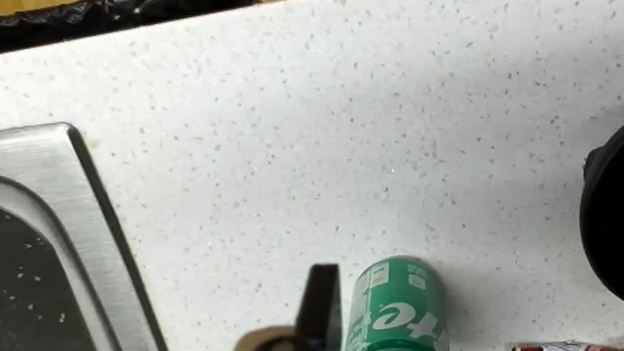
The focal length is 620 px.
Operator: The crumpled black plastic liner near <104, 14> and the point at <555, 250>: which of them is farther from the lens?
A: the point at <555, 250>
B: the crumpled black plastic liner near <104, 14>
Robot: B
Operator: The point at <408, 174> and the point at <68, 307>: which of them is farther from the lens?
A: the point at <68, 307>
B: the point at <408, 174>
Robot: A
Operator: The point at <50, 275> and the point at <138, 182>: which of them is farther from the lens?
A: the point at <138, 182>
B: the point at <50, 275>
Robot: B
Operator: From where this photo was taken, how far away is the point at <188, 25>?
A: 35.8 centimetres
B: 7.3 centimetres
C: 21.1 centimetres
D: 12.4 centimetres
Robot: A
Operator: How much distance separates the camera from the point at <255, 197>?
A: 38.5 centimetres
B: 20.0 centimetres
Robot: A
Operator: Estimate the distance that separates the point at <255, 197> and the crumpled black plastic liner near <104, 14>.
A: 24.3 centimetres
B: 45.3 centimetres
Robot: B
